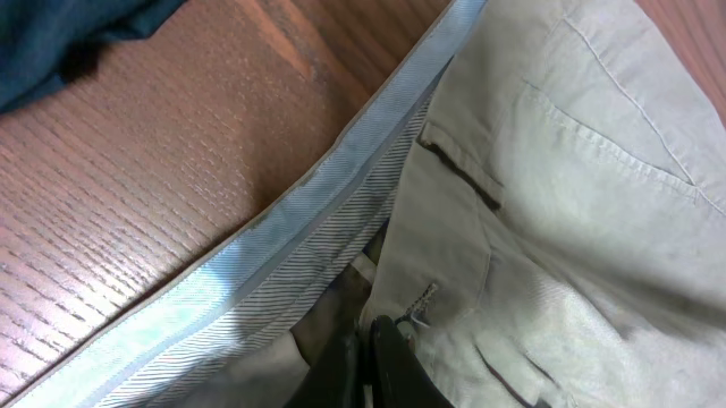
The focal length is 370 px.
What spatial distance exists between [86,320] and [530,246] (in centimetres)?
20.4

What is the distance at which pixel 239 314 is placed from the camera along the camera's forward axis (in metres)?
0.150

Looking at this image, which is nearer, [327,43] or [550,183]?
[327,43]

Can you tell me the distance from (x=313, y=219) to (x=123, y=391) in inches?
3.84

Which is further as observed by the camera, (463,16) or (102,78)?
(463,16)

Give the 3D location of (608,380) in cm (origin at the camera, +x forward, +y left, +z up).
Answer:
(21.1, -14.0, -10.2)

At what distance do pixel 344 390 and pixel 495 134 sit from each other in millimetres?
159

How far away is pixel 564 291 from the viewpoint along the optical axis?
0.649 ft

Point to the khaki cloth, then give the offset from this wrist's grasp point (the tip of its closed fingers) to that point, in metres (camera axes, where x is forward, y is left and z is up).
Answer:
[567,170], offset (0.110, -0.113, 0.053)

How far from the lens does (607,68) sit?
0.214m

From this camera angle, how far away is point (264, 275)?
15.2 cm

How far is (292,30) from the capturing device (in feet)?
0.515

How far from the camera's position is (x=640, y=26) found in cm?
22.1

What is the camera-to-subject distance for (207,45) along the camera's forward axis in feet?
0.481

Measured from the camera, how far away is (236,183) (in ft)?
0.499

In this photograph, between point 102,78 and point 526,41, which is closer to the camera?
point 102,78

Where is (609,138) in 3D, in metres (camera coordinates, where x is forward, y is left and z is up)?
(0.215, -0.143, 0.039)
